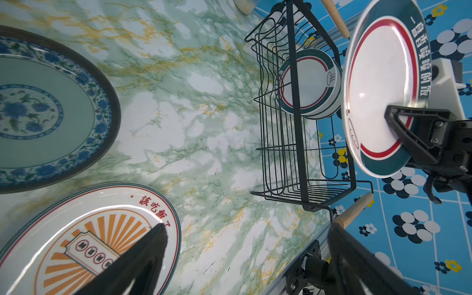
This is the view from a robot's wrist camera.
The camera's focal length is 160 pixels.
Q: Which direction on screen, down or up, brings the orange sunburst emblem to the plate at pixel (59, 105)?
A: up
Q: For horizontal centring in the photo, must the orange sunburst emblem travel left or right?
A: right
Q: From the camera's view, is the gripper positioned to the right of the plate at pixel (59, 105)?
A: Yes
